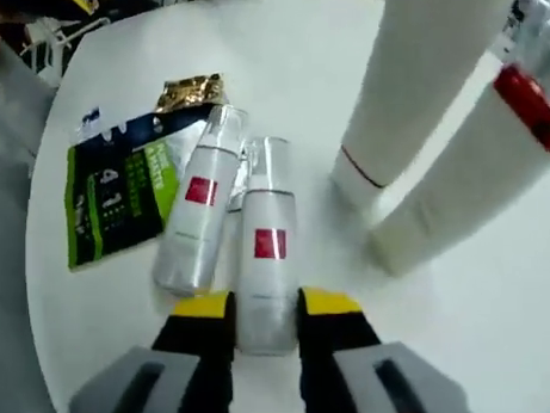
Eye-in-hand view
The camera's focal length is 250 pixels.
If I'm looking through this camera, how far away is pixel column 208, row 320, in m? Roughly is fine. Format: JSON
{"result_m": 0.08}
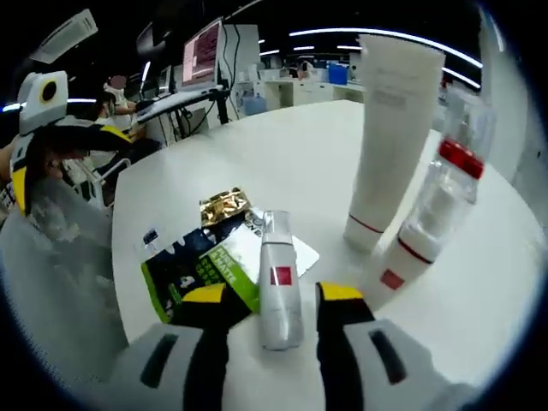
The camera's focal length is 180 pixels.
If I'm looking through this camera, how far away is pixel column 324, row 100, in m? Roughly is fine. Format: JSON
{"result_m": 2.20}
